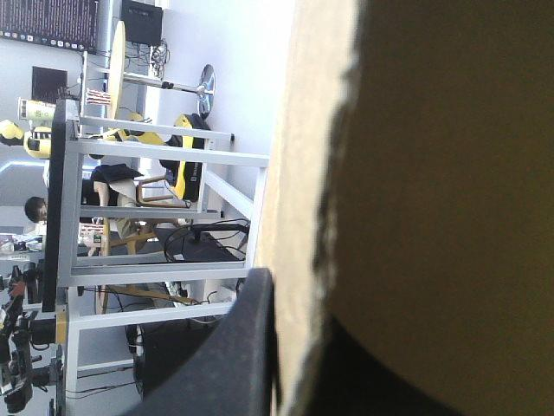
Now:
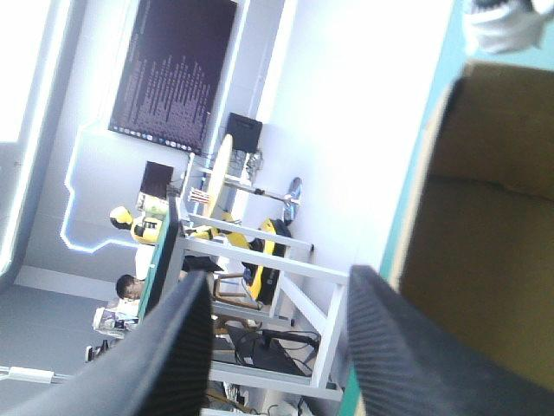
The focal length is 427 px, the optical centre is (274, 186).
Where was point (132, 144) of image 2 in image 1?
[9, 48]
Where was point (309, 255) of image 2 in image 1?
[230, 145]
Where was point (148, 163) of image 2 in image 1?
[34, 69]
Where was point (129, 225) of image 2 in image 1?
[20, 140]
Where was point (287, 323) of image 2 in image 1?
[217, 215]
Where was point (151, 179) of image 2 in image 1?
[42, 87]
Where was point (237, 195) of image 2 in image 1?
[147, 95]
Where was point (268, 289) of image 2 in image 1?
[193, 186]
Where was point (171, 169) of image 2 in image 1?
[64, 73]
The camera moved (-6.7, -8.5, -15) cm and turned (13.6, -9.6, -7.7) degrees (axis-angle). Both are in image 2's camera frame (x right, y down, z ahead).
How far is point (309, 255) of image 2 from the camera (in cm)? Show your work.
In image 1: (230, 145)
Lens distortion: small
With the camera's turn undone = (230, 145) rotated by (-13.6, 9.6, 7.7) degrees = (301, 246)
Disparity in y = 246 - 255 = -9 px, too small to triangulate
Depth by eye ~ 308.6 cm
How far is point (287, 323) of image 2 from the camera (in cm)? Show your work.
In image 1: (217, 215)
Lens distortion: small
With the camera's turn undone = (217, 215) rotated by (-13.6, 9.6, 7.7) degrees = (278, 316)
Disparity in x = 278 - 287 = -9 px, too small to triangulate
Depth by eye ~ 309.7 cm
